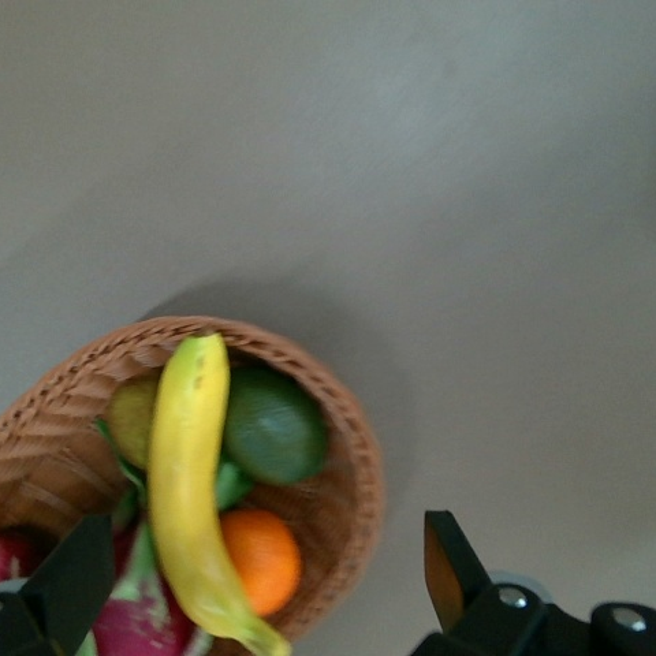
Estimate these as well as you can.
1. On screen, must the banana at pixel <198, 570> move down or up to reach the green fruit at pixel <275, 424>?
Up
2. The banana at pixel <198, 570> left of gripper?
Yes
